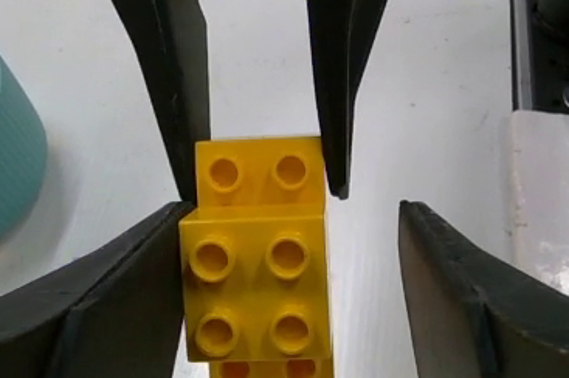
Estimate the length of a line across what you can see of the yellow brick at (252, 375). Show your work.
Real span ≈ 2.8 cm
Endpoints: (209, 377), (332, 373)
Span in pixels = √((332 - 209)² + (377 - 373)²) = 123 px
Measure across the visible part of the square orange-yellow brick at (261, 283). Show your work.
Real span ≈ 3.1 cm
Endpoints: (182, 287), (326, 280)
Span in pixels = √((326 - 182)² + (287 - 280)²) = 144 px
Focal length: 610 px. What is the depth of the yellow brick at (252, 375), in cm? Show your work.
Distance = focal length × real span / span in pixels = 610 × 2.8 / 123 = 13.9 cm
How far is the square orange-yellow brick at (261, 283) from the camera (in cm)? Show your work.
Distance = focal length × real span / span in pixels = 610 × 3.1 / 144 = 13.1 cm
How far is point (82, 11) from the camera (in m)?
0.543
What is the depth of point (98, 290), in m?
0.090
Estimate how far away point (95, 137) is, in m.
0.460
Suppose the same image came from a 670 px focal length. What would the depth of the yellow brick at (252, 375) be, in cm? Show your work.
Distance = focal length × real span / span in pixels = 670 × 2.8 / 123 = 15.3 cm
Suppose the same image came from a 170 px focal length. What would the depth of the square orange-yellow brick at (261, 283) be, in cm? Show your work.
Distance = focal length × real span / span in pixels = 170 × 3.1 / 144 = 3.7 cm
